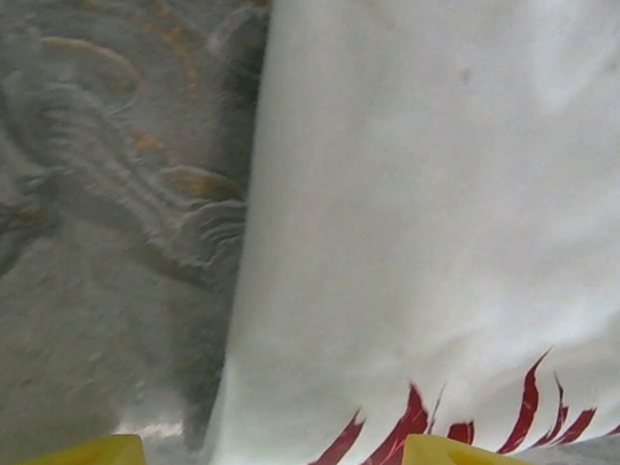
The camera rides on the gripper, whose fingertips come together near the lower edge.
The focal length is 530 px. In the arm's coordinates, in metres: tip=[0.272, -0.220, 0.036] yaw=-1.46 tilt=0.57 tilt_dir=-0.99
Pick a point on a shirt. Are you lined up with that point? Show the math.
Shirt: pixel (433, 213)
Where the gripper would land: (243, 434)
Gap right in the picture ≈ 0.042 m
Gap up in the picture ≈ 0.042 m
Picture right, in the arm's axes = (cos(yaw), sin(yaw)) = (cos(-1.46), sin(-1.46)) = (0.111, -0.994)
Picture up, in the arm's axes = (-sin(yaw), cos(yaw)) = (0.994, 0.111)
Move = gap right * picture right + gap up * picture up = 0.042 * (0.111, -0.994) + 0.042 * (0.994, 0.111) = (0.046, -0.037) m
Target = tip + move = (0.272, -0.220) + (0.046, -0.037) = (0.318, -0.257) m
Distance to move = sqrt(0.046^2 + (-0.037)^2) = 0.059 m
Lined up (within 0.02 m)? 0.059 >= 0.02, so no
